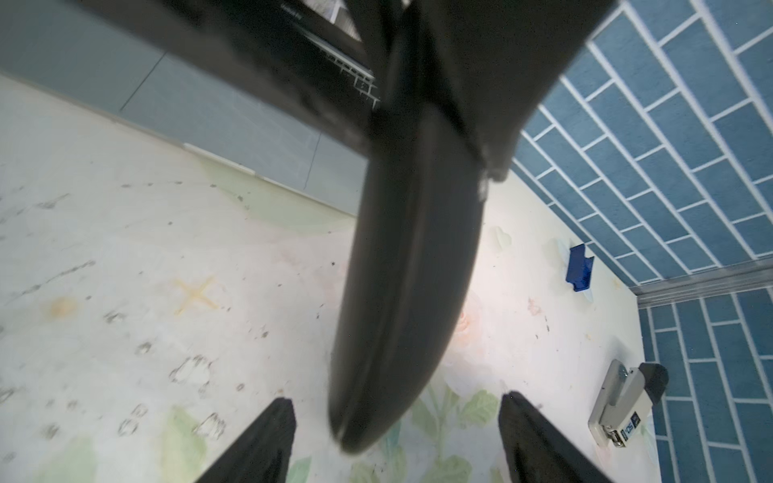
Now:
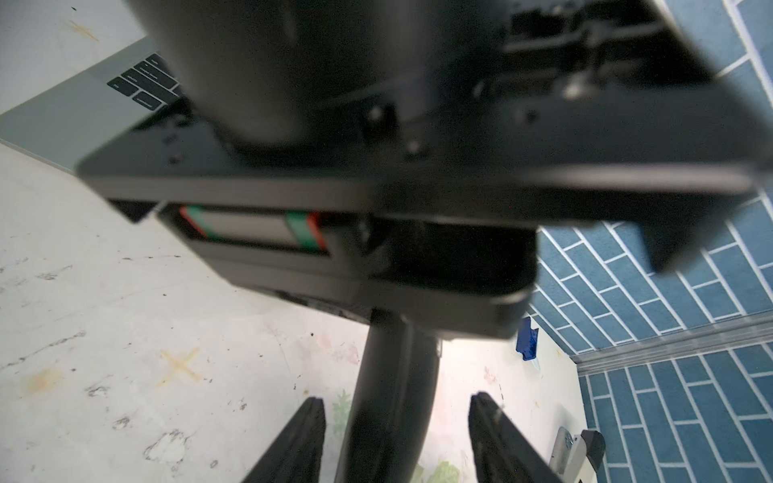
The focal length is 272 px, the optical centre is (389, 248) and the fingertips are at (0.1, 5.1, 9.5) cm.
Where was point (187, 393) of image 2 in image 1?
[206, 320]
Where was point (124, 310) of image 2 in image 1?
[131, 239]
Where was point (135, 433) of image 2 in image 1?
[159, 357]
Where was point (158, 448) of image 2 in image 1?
[183, 372]
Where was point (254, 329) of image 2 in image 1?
[270, 258]
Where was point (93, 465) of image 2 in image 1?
[122, 386]
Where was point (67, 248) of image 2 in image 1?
[63, 176]
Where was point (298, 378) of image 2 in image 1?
[321, 308]
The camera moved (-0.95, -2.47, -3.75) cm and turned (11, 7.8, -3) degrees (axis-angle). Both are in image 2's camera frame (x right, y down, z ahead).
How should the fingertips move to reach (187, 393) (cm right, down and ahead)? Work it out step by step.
In image 1: (206, 320)
Lens distortion: small
With the camera's turn undone = (206, 320) rotated by (-11, -7.8, 3) degrees = (123, 379)
Shift in x = 123 - 187 = -64 px
Pixels from centre = 123 - 389 = -266 px
Depth = (focal length * move right - pixels from centre * move ahead) / shift = (272 * (-0.95) - (-266) * (-3.75)) / (-64) = (-258.4 - 997.5) / (-64) = -1255.9 / (-64) = 19.6 cm
Right of the camera ~ -14.6 cm
Down from the camera ~ 9.8 cm
From the fingertips = (right, down, depth) - fingertips = (-14.6, 9.8, 19.6) - (0.1, 5.1, 9.5) = (-14.7, 4.7, 10.1) cm
Would the fingertips close on that exact spot? no
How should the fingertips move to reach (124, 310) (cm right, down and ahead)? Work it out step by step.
In image 1: (131, 239)
Lens distortion: small
With the camera's turn undone = (131, 239) rotated by (-11, -7.8, 3) degrees = (47, 277)
Shift in x = 47 - 124 = -77 px
Pixels from centre = 47 - 389 = -342 px
Depth = (focal length * move right - pixels from centre * move ahead) / shift = (272 * (-0.95) - (-342) * (-3.75)) / (-77) = (-258.4 - 1282.5) / (-77) = -1540.9 / (-77) = 20.0 cm
Right of the camera ~ -19.6 cm
Down from the camera ~ 4.2 cm
From the fingertips = (right, down, depth) - fingertips = (-19.6, 4.2, 20.0) - (0.1, 5.1, 9.5) = (-19.7, -0.9, 10.5) cm
Would the fingertips close on that exact spot? no
